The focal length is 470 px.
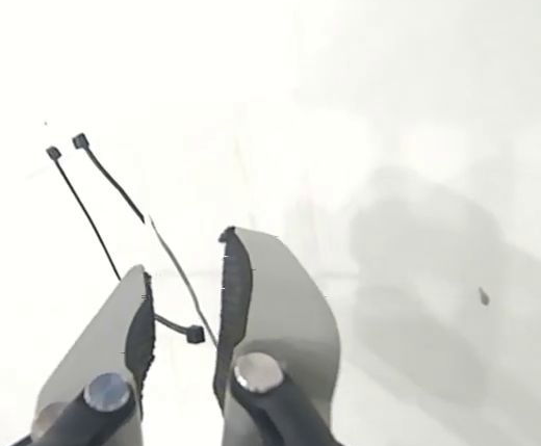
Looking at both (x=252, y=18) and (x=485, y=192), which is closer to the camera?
(x=485, y=192)

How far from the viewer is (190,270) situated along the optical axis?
0.19m

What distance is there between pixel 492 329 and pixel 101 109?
182 millimetres

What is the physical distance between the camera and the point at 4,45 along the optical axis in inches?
10.46

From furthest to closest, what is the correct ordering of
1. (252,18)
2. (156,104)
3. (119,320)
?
1. (156,104)
2. (252,18)
3. (119,320)

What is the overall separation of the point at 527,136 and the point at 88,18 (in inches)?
7.20

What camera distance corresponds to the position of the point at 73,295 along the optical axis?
27.5 centimetres

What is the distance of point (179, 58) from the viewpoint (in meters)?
0.17

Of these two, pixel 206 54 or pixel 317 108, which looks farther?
pixel 206 54

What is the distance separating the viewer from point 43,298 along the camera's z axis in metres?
0.31

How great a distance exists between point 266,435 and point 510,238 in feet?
0.22

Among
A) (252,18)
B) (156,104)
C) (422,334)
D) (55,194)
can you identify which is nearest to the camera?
(422,334)

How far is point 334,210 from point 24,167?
0.23 metres

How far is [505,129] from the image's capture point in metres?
0.10

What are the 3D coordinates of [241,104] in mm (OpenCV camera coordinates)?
(-11, -37, 155)

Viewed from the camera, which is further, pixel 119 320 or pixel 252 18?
pixel 252 18

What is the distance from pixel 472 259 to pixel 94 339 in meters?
0.09

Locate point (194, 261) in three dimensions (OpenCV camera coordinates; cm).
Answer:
(-3.2, 1.7, 18.5)

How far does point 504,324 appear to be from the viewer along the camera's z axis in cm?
10.9

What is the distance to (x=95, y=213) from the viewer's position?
9.27 inches

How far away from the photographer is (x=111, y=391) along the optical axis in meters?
0.08

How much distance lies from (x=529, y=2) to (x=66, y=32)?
0.20 metres

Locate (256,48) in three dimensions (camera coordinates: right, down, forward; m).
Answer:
(-0.006, -0.052, 0.147)
